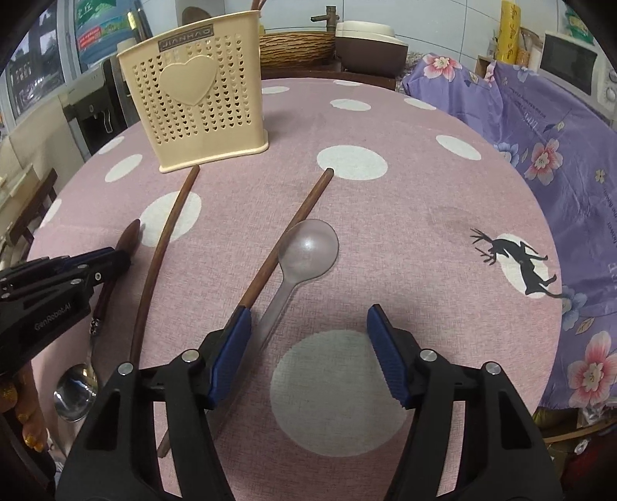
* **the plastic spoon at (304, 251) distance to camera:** 0.152 metres
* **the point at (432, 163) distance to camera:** 0.228 metres
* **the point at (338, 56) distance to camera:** 0.578 metres
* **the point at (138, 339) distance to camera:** 0.111 metres
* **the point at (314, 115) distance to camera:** 0.311 metres
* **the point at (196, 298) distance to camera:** 0.133 metres
